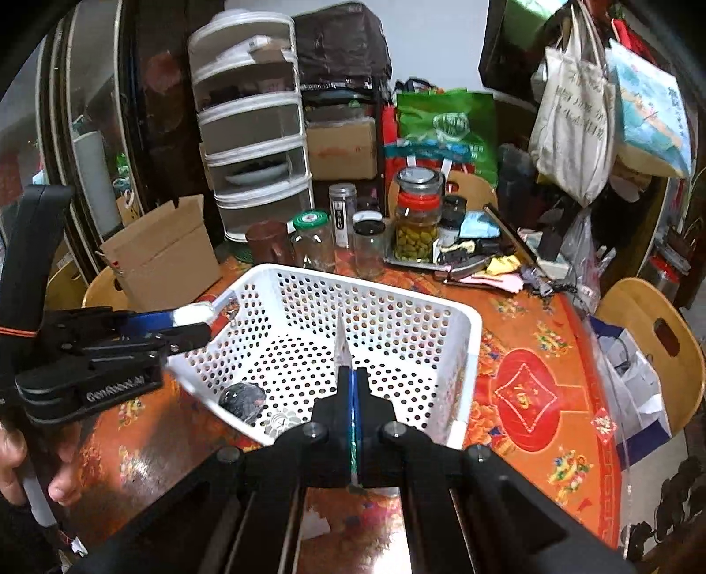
proximity winner the spot at (414, 414) vs the spot at (246, 95): the spot at (414, 414)
farther target (the spot at (374, 260), the spot at (344, 80)): the spot at (344, 80)
the spot at (440, 207) depth estimate: 19.4 inches
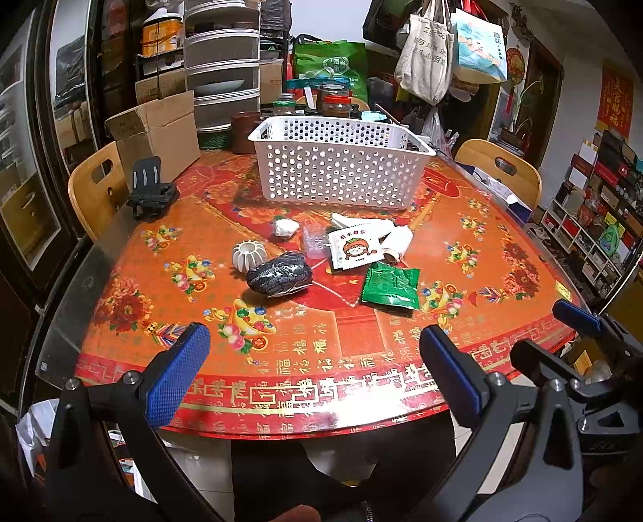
proximity winner the spot at (403, 155) vs the spot at (320, 121): the spot at (403, 155)
farther target (the spot at (216, 177), the spot at (313, 77)): the spot at (313, 77)
the spot at (453, 242) depth estimate: 14.9 inches
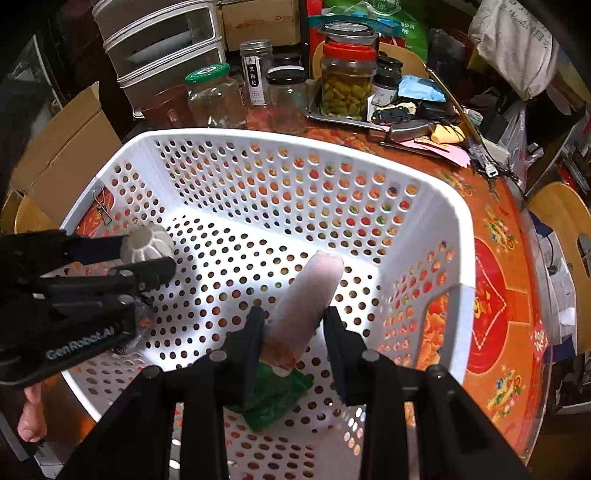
proximity winner the spot at (175, 93) vs the spot at (201, 329): the spot at (201, 329)
farther target (the spot at (393, 435), the spot at (208, 182)): the spot at (208, 182)
the spot at (311, 269) depth estimate: 5.3 inches
